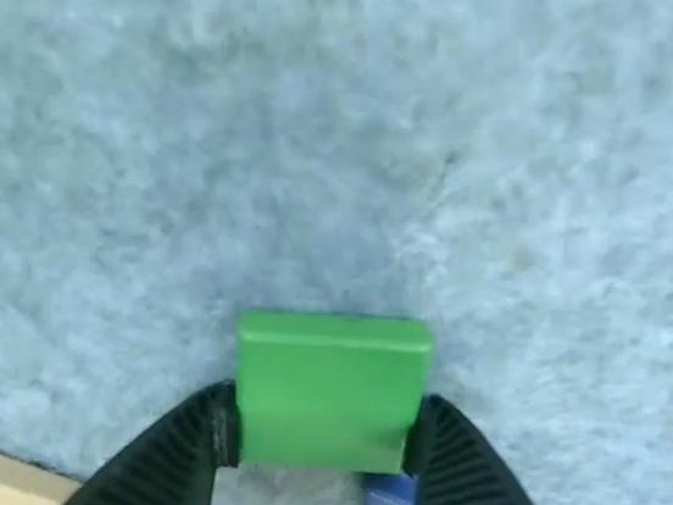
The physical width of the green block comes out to 0.03 meters.
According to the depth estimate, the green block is 0.10 meters from the camera.
